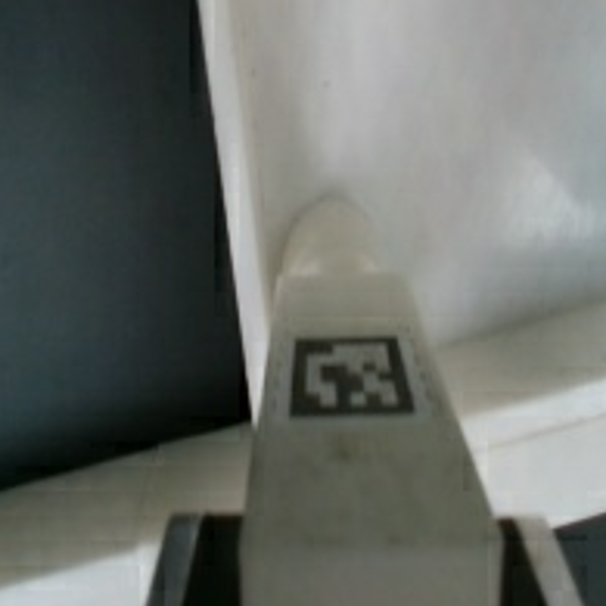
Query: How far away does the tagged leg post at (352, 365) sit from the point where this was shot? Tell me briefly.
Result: The depth is 8.5 centimeters.
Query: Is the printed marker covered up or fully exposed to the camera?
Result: The marker is fully exposed to the camera.
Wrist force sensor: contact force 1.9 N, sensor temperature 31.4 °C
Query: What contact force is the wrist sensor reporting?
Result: 1.9 N
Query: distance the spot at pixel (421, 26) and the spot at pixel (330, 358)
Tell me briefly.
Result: Roughly 7.8 centimeters in a straight line.
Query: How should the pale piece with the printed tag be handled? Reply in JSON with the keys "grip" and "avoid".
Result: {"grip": "hold it firmly by its sides", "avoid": "covering or scratching the printed tag"}
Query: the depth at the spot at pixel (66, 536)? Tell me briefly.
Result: Close to 15.5 centimeters.
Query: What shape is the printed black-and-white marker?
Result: Roughly square
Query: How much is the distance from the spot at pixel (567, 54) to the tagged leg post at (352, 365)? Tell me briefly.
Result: Roughly 10.2 centimeters in a straight line.
